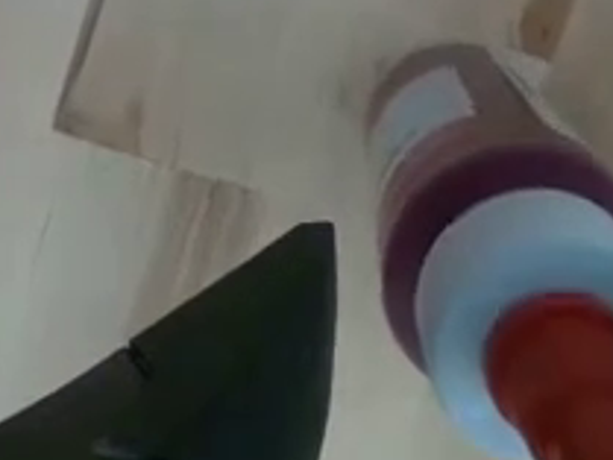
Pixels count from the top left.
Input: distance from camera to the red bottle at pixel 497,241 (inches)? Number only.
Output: 3.8
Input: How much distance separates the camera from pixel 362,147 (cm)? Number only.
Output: 18.9
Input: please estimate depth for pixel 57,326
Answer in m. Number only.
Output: 0.205
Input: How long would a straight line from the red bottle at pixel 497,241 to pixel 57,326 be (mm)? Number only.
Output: 129
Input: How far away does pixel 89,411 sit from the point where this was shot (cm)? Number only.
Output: 6.9
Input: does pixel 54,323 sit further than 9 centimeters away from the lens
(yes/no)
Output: yes
